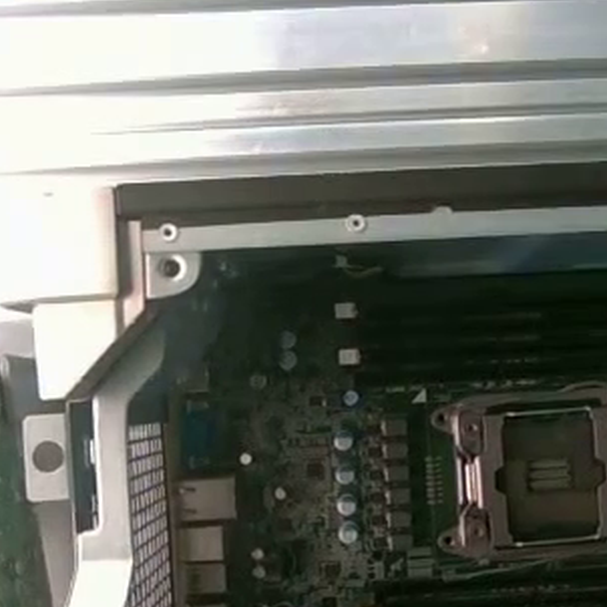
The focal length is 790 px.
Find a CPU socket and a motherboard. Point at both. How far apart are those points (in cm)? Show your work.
CPU socket: at (549, 461), depth ≈ 35.9 cm
Motherboard: at (501, 481), depth ≈ 35.8 cm
Offset across the image ≈ 2.4 cm
Depth offset = 35.9 - 35.8 = 0.1 cm
Total distance = √(offset across the image² + depth offset²) = √(2.4² + 0.1²) = 2.4 cm
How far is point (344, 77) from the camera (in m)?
0.38
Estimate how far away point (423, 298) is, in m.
0.36
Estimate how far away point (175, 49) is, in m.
0.38
